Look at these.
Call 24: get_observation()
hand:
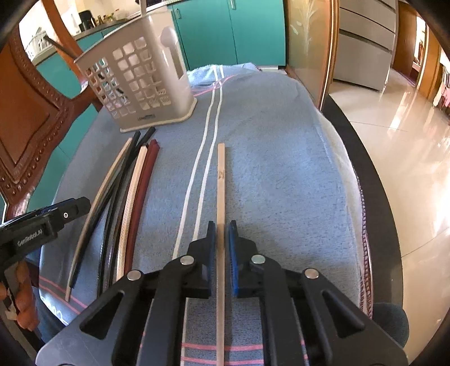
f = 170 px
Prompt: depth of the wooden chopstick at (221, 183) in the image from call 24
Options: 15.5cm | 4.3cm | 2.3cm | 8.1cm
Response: 15.5cm

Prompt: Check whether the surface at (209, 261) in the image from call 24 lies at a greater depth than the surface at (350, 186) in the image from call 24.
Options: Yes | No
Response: No

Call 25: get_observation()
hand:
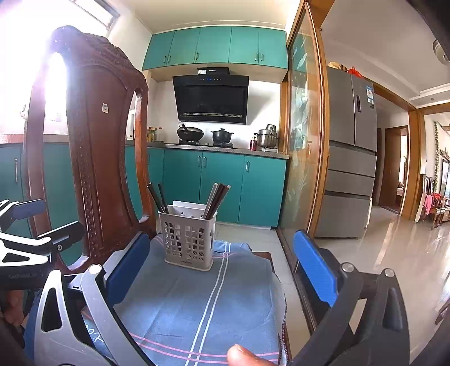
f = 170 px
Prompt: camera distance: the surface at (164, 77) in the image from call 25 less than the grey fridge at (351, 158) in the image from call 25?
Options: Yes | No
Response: No

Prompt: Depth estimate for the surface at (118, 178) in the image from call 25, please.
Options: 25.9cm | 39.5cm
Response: 39.5cm

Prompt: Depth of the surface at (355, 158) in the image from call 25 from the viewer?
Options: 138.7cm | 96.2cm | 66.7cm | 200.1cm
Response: 138.7cm

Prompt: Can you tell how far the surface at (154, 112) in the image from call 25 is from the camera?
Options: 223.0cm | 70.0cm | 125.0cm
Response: 223.0cm

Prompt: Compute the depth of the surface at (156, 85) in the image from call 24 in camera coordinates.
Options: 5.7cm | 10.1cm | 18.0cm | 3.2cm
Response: 18.0cm

